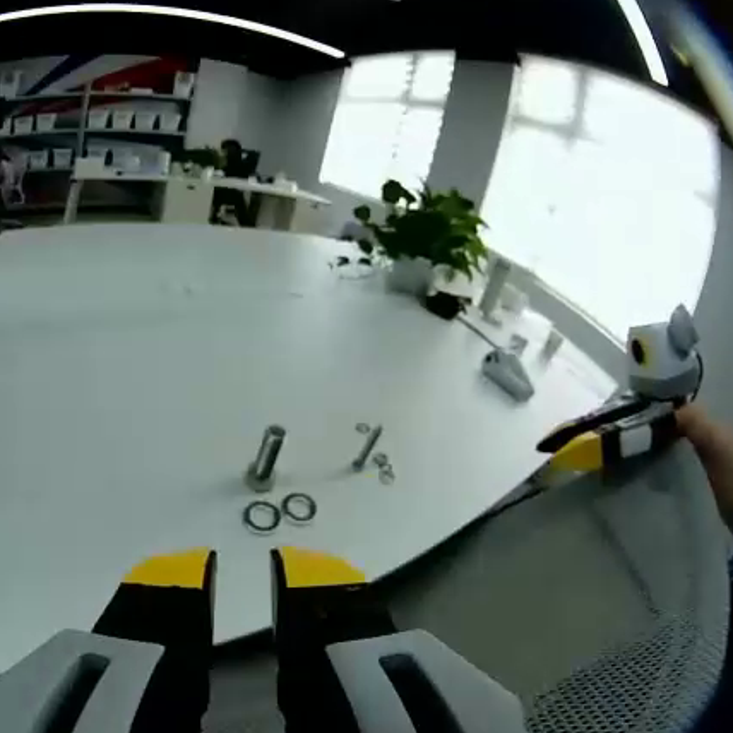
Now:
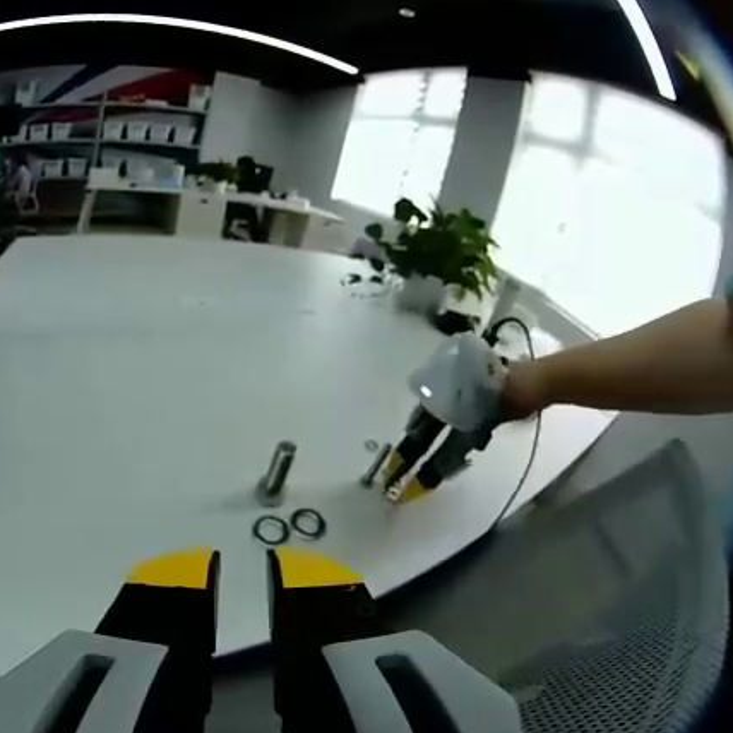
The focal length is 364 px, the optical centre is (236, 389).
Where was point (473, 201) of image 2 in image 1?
[462, 182]
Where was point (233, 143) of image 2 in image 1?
[219, 128]
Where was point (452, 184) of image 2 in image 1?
[441, 165]
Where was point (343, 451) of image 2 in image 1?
[334, 434]
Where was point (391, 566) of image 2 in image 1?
[384, 548]
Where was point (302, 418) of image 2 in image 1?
[291, 402]
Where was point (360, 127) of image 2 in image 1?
[347, 110]
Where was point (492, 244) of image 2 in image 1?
[481, 224]
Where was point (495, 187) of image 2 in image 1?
[484, 169]
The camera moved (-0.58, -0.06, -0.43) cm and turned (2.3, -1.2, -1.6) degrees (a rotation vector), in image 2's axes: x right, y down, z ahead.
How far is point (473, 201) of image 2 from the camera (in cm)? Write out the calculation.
Match in image 1: (462, 182)
Lens distortion: too large to triangulate
Estimated depth ≈ 229.7 cm
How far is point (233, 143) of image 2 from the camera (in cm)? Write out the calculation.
Match in image 1: (219, 128)
Lens distortion: too large to triangulate
Estimated depth ≈ 470.7 cm
